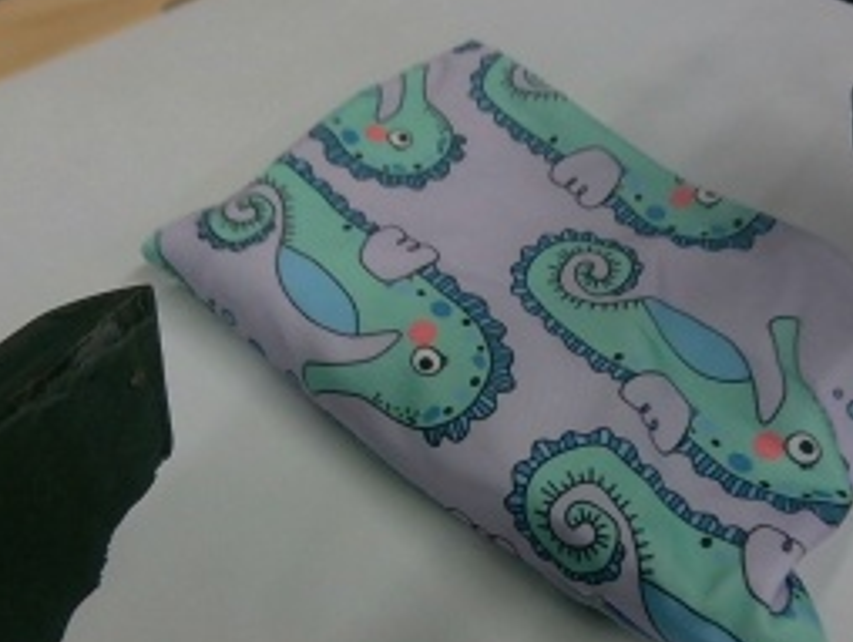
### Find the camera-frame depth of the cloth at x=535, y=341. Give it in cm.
Around 21.3cm.

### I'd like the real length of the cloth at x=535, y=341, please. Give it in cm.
I'd guess 20.1cm.

